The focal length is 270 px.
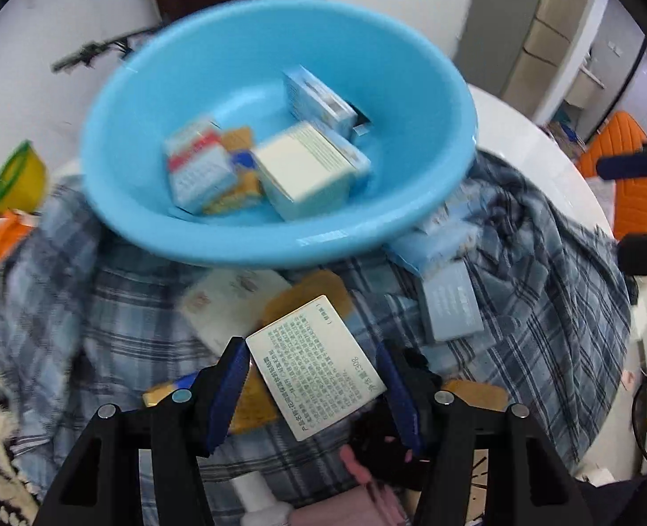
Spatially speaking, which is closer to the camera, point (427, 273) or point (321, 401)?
point (321, 401)

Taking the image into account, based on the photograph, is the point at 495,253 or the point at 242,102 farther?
the point at 242,102

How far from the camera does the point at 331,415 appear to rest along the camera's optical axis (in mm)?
90

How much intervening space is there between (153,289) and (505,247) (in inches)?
12.47

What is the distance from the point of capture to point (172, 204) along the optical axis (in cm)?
19.5

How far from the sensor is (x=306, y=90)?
0.217 meters

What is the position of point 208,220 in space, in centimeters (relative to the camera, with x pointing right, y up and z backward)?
(-10.1, 3.8, -22.2)

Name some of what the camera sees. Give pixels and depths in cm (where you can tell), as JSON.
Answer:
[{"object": "plaid shirt", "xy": [557, 284]}, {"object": "blue basin", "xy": [277, 240], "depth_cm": 11.3}, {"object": "white bottle", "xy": [264, 515]}, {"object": "cream box", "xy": [315, 366], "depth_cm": 10.1}]

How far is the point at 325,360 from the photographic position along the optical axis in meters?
0.102

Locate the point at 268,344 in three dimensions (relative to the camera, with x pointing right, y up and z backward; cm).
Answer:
(-2.2, -3.4, -10.7)

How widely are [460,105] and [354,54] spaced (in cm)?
14.8

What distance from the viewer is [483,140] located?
32.2cm

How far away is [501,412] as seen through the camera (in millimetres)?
64

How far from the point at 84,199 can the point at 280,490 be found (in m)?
0.266

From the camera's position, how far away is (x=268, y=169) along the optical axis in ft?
0.612

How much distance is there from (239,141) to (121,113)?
117 mm

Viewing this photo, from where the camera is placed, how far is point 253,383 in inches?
6.42

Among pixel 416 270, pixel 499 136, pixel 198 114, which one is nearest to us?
pixel 416 270
